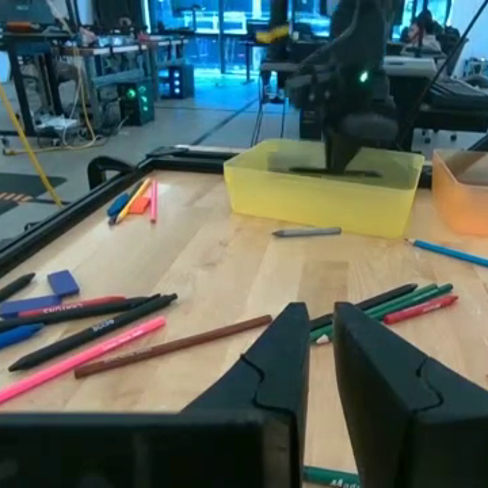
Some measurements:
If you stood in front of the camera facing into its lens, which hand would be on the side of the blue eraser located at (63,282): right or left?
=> Right
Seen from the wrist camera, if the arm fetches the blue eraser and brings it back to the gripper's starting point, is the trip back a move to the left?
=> No
